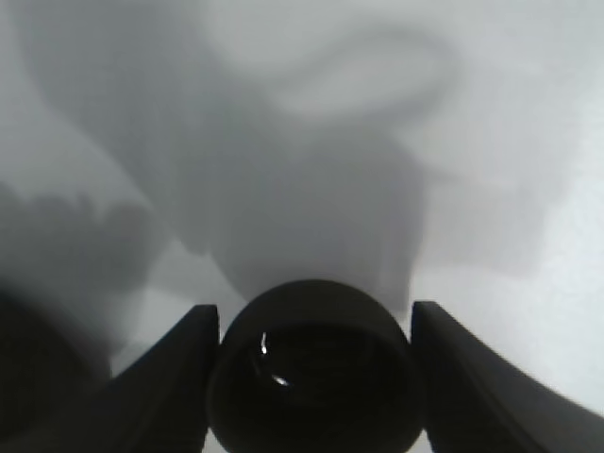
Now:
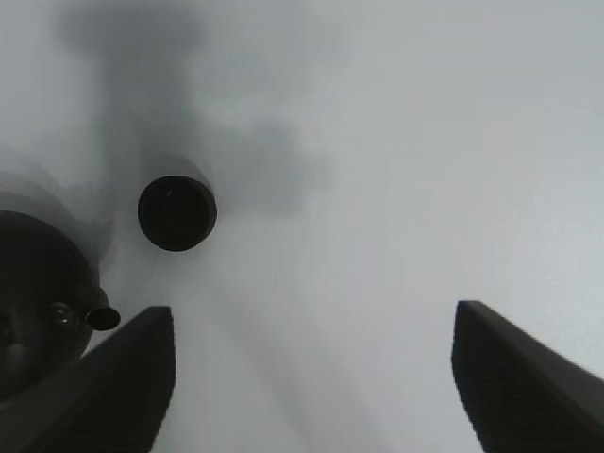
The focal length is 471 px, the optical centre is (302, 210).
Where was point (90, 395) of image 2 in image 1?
on the gripper
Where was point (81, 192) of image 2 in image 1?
[105, 243]
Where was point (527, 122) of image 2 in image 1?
out of view
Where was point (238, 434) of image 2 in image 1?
out of view
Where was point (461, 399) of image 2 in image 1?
on the gripper
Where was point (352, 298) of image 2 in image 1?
out of view
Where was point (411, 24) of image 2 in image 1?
out of view
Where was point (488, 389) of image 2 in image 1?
on the gripper
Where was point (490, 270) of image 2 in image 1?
out of view
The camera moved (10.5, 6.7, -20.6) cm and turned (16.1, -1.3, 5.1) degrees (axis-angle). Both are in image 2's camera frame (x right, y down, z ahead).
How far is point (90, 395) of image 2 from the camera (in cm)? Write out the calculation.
Match in image 1: it moves with the camera, so can't triangulate
Depth ≈ 7.8 cm
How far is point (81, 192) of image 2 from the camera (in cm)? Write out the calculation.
Match in image 1: (105, 243)
Lens distortion: small
Corrected for the turn = (105, 243) rotated by (-16.1, 1.3, -5.1) degrees = (115, 400)
Shift in y = 400 - 192 = 208 px
Pixels from centre = 400 - 210 = 190 px
Depth = (focal length * move down - pixels from centre * move ahead) / shift = (471 * 6.7 - 190 * (-20.6)) / 208 = (3155.7 - (-3914)) / 208 = 7069.7 / 208 = 34.0 cm
